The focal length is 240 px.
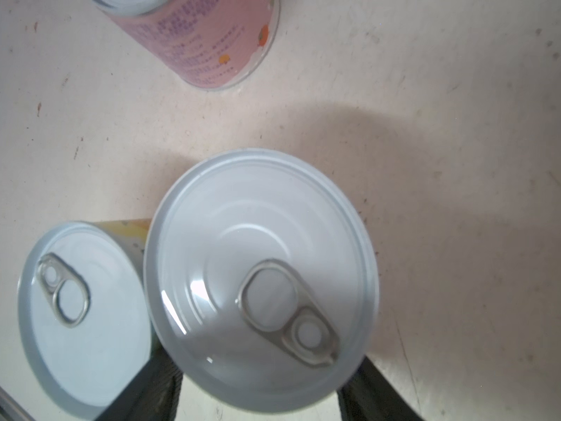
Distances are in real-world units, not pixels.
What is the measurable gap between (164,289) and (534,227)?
15.0 cm

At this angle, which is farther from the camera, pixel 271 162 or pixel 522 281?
pixel 522 281

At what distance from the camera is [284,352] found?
0.240 feet

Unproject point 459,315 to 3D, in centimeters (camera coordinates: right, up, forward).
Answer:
(8.0, -4.4, 11.5)

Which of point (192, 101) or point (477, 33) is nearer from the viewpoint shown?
point (477, 33)

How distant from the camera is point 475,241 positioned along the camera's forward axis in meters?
0.114

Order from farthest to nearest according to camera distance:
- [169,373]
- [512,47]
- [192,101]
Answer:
[192,101] > [512,47] > [169,373]

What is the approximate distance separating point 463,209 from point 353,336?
0.083 meters

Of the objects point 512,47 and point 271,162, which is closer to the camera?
point 271,162

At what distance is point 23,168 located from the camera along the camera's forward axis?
179 millimetres

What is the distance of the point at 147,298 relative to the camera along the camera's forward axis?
0.252ft

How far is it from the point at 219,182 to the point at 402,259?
0.311ft

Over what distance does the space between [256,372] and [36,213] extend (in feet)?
0.736

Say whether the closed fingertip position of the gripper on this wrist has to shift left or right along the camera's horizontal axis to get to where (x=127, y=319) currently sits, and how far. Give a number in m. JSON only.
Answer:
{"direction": "left", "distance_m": 0.048}

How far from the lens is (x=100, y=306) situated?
0.287ft

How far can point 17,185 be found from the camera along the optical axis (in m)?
0.181

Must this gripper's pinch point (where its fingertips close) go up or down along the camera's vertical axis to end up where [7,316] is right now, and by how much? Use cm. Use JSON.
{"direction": "down", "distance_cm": 3.9}

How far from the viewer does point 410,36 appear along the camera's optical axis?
11.8cm

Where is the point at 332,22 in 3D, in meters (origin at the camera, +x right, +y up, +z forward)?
(0.026, 0.091, 0.125)

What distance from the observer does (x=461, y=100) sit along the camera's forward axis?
0.115 metres

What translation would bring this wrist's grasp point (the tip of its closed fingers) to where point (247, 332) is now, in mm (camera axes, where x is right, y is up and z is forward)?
(0, 13, -19)

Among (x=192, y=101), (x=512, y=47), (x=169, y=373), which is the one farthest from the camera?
(x=192, y=101)

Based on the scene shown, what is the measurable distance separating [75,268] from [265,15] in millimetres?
140

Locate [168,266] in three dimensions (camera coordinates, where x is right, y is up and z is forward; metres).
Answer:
(-0.039, -0.018, 0.079)

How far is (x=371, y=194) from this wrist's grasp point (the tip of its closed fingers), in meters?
0.085

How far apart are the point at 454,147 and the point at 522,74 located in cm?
3.6

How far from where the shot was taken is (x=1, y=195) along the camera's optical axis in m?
0.186
